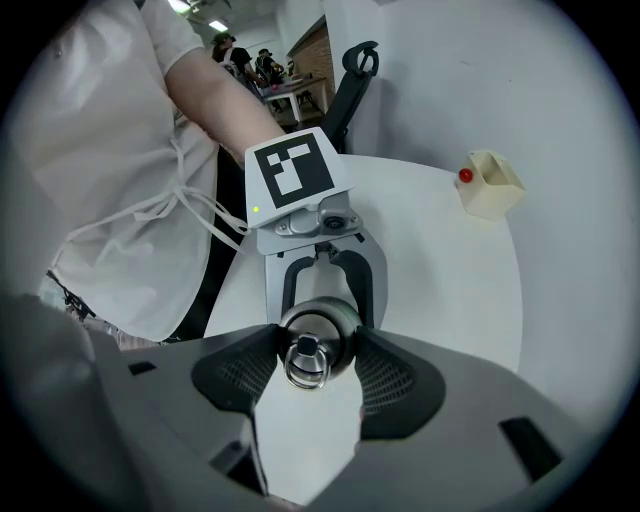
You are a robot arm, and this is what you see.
which of the silvery lid at (313, 338) and the point at (457, 297) does the camera see from farther away
Answer: point at (457, 297)
Tell me whether the point at (290, 317) is closer to the camera than the point at (345, 259).
Answer: Yes.
Work out how far the point at (358, 245) is from the camera's viewpoint. [centimeters] Digits only.
Answer: 14.4
depth of the point at (361, 199)
[centimeters] Digits only.
Answer: 30.3
